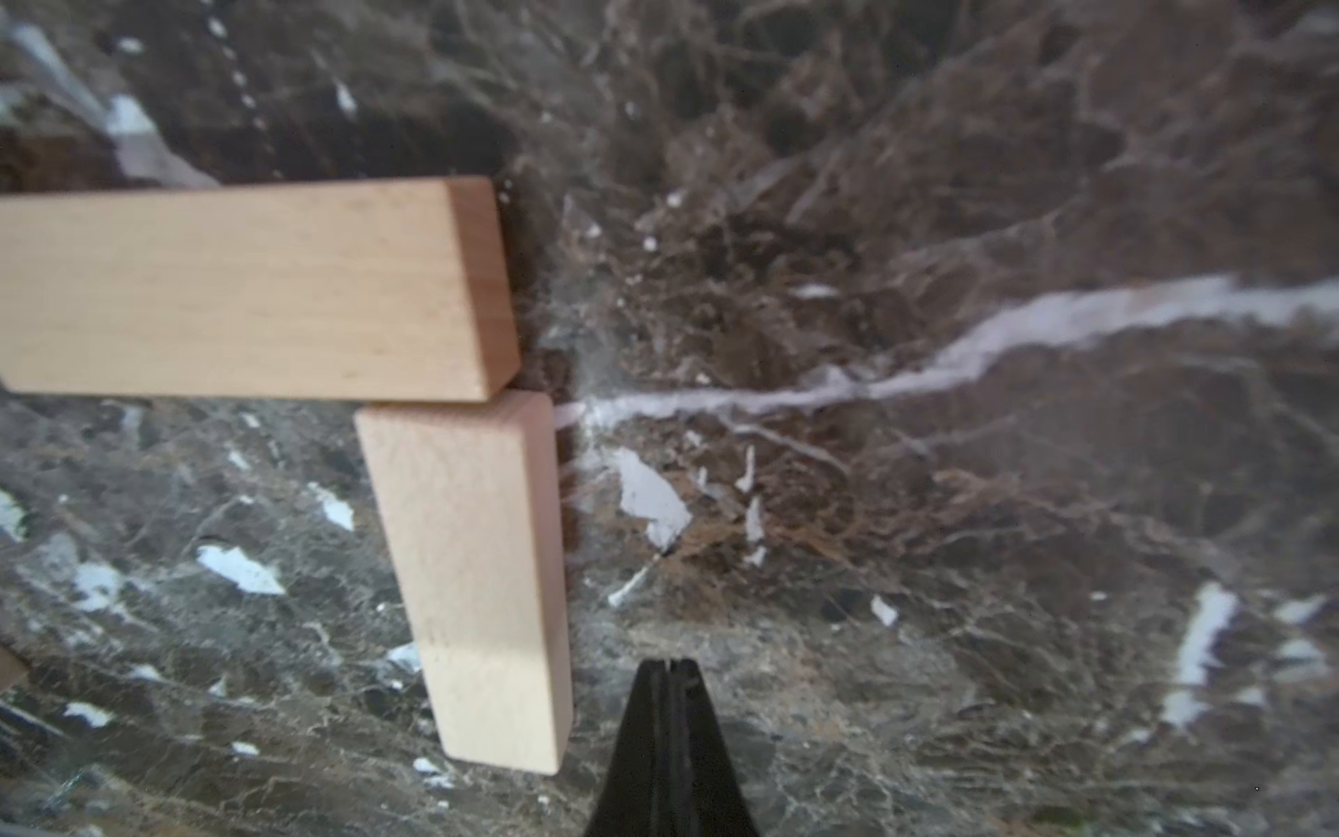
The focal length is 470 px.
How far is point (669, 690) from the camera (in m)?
0.083
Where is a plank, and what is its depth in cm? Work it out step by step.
Location: (309, 289)
Opposite edges: (259, 186), (259, 396)
Apparent size = 396 - 186 = 210 px
True size ~ 3.1 cm
Depth = focal length * true size / apparent size = 470 * 3.1 / 210 = 6.9 cm
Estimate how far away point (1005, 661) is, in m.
0.102
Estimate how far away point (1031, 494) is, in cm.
8.4
